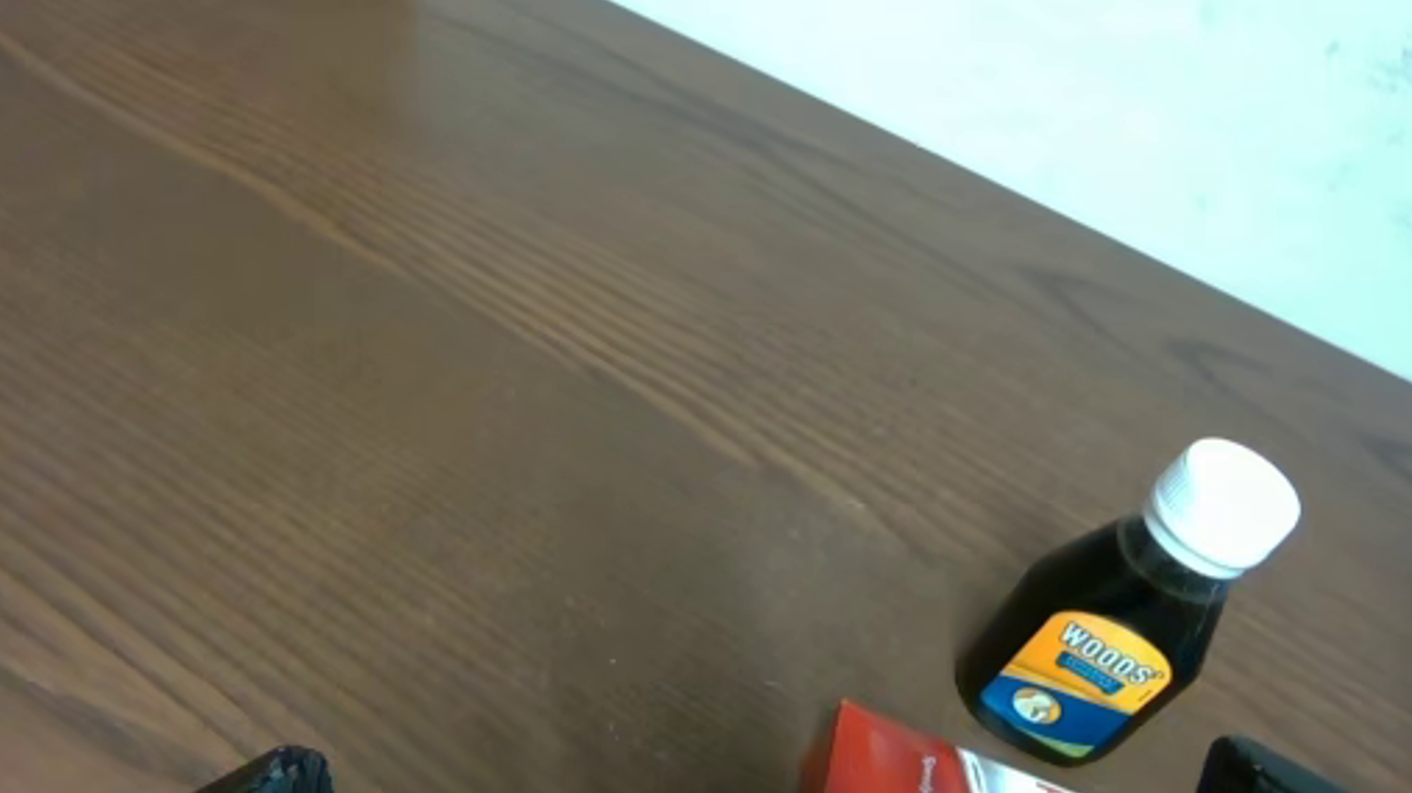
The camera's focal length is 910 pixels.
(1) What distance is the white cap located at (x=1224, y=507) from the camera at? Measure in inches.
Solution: About 8.4 in
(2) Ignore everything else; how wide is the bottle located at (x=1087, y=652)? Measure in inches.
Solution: About 1.9 in
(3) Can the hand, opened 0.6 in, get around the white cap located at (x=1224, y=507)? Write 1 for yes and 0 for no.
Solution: 0
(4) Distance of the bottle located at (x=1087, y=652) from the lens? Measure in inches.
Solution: About 9.7 in
